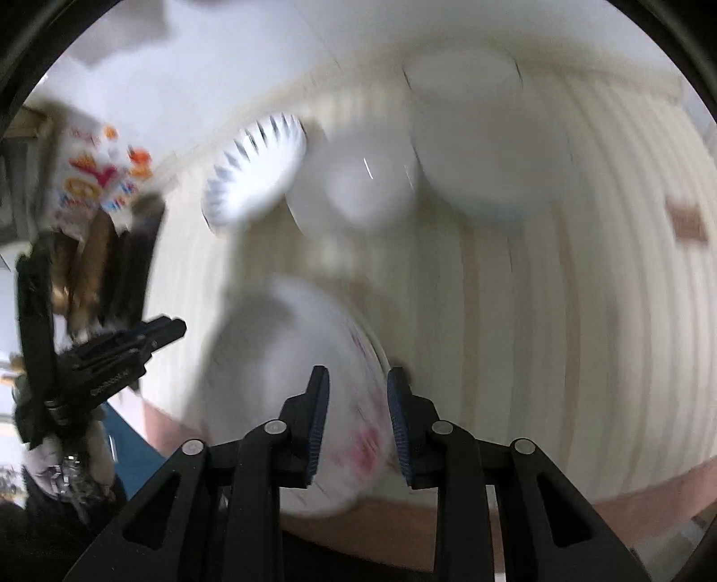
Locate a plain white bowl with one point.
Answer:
(354, 188)

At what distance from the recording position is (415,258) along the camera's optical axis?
235mm

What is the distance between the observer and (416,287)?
9.08 inches

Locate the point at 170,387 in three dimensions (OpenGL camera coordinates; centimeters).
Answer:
(-29.3, -13.6, -34.9)

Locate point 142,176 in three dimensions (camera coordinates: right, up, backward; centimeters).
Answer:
(-48.5, 28.3, -43.9)

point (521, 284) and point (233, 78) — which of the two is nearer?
point (521, 284)

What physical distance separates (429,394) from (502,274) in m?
0.11

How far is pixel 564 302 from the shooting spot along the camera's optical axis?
0.18 metres

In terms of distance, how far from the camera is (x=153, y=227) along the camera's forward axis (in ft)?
1.56

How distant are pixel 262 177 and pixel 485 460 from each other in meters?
0.37

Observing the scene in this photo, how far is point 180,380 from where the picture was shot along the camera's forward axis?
34.1 centimetres

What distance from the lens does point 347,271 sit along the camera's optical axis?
0.26 metres

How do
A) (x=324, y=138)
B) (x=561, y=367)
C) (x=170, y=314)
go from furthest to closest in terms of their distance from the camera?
(x=170, y=314) → (x=324, y=138) → (x=561, y=367)

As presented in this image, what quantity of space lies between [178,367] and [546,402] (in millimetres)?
456

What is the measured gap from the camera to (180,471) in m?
0.05

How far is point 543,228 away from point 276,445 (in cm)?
24.4

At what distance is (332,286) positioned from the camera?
26.2 cm
